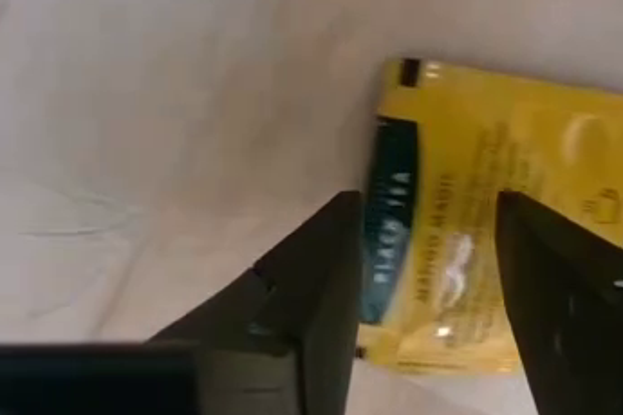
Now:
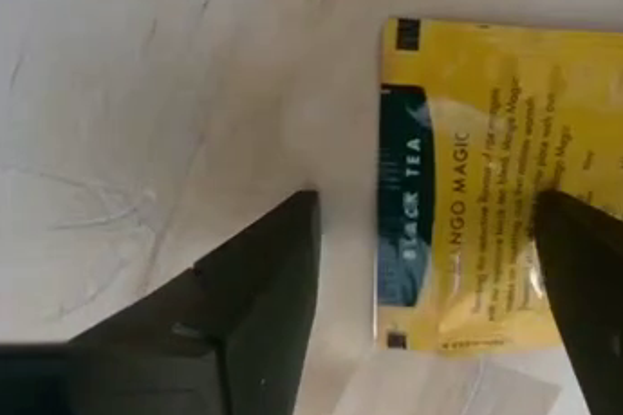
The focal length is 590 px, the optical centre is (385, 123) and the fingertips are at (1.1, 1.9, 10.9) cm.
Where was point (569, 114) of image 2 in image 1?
[544, 159]
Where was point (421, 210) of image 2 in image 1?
[398, 237]
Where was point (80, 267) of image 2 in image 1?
[57, 274]
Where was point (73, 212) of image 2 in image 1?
[56, 220]
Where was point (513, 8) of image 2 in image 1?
[504, 61]
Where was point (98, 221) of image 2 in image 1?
[80, 230]
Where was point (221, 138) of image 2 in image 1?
[209, 160]
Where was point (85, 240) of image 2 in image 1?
[65, 248]
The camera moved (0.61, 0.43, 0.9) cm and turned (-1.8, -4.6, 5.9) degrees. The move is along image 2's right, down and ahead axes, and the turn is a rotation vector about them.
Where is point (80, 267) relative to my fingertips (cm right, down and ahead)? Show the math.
Match in image 1: (57, 274)
Lens distortion: small
With the camera's turn undone = (57, 274) rotated by (1.8, 4.6, -5.9) degrees = (134, 278)
Disparity in x = 134 - 80 = 54 px
Pixels from centre = 134 - 385 = -251 px
Depth = (focal length * move right - pixels from centre * move ahead) / disparity = (590 * 0.61 - (-251) * 0.9) / 54 = (359.9 - (-225.9)) / 54 = 585.8 / 54 = 10.8 cm
Right of the camera = (x - centre x) * depth / focal length = (80 - 385) * 10.8 / 590 = -5.6 cm
Down from the camera = (y - centre y) * depth / focal length = (267 - 123) * 10.8 / 590 = 2.6 cm
From the fingertips = (right, down, depth) - fingertips = (-5.6, 2.6, 10.8) - (1.1, 1.9, 10.9) = (-6.7, 0.7, -0.1) cm
Between the fingers? no
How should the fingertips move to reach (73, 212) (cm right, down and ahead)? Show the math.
Match in image 1: (56, 220)
Lens distortion: small
With the camera's turn undone = (56, 220) rotated by (1.8, 4.6, -5.9) degrees = (127, 227)
Disparity in x = 127 - 73 = 54 px
Pixels from centre = 127 - 385 = -258 px
Depth = (focal length * move right - pixels from centre * move ahead) / disparity = (590 * 0.61 - (-258) * 0.9) / 54 = (359.9 - (-232.2)) / 54 = 592.1 / 54 = 11.0 cm
Right of the camera = (x - centre x) * depth / focal length = (73 - 385) * 11.0 / 590 = -5.8 cm
Down from the camera = (y - centre y) * depth / focal length = (212 - 123) * 11.0 / 590 = 1.7 cm
From the fingertips = (right, down, depth) - fingertips = (-5.8, 1.7, 11.0) - (1.1, 1.9, 10.9) = (-6.9, -0.2, 0.1) cm
Between the fingers? no
